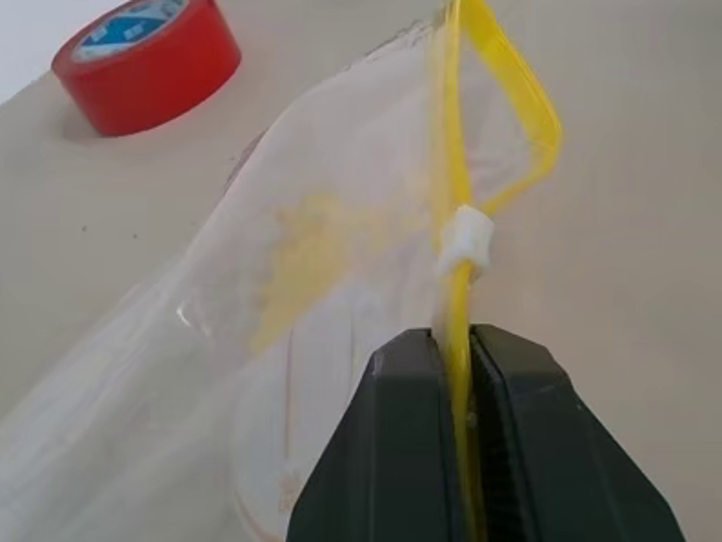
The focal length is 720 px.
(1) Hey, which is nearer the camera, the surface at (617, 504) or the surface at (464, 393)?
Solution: Pretty sure it's the surface at (617, 504).
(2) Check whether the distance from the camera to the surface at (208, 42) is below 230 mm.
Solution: No
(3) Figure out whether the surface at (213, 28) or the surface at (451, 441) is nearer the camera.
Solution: The surface at (451, 441) sits closer.
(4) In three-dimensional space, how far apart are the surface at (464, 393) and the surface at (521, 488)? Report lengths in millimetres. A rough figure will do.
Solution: ~21 mm
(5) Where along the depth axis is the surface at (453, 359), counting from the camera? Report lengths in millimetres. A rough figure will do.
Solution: Roughly 86 mm.
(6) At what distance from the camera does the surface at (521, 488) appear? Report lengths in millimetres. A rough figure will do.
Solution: Estimated at 64 mm.
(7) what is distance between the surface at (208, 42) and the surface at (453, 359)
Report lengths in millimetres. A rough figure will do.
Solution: Best guess: 406 mm.
